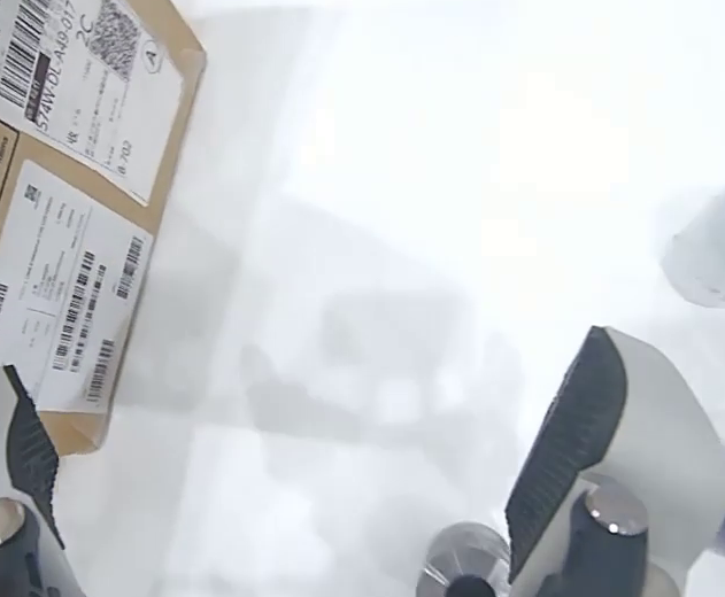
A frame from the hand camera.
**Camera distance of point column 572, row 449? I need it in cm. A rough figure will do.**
9 cm

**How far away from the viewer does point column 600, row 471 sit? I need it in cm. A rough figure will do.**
8 cm

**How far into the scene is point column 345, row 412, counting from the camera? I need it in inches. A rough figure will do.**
10 in

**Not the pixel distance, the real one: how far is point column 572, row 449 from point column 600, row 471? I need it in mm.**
8 mm

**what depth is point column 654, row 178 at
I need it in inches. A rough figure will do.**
10 in

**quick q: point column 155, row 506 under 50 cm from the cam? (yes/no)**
Yes

